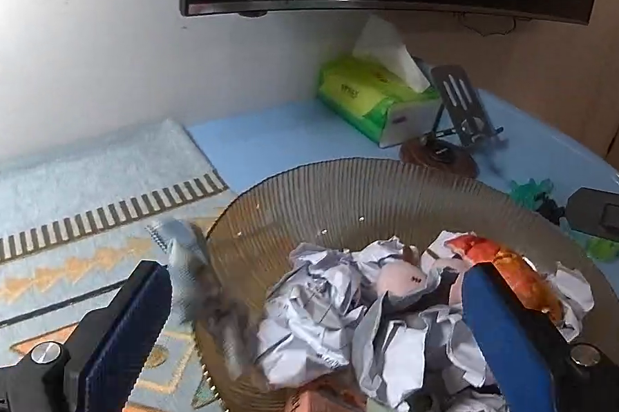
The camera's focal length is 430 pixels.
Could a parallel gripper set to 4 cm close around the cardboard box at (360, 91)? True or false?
False.
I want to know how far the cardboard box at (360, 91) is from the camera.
49.0 cm.
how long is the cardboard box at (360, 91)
15.5 cm.
